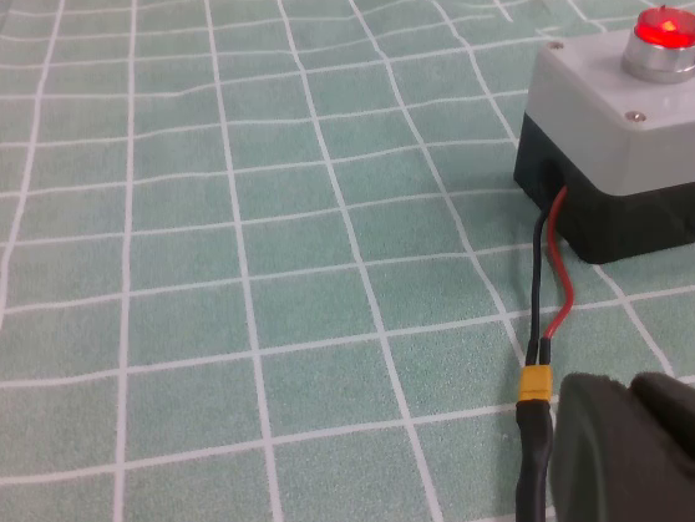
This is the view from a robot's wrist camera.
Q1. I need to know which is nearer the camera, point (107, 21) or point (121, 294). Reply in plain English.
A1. Going with point (121, 294).

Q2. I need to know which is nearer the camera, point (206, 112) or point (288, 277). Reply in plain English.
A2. Going with point (288, 277).

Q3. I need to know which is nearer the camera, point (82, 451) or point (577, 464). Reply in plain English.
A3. Going with point (577, 464).

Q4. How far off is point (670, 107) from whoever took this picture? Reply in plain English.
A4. Roughly 28.1 cm.

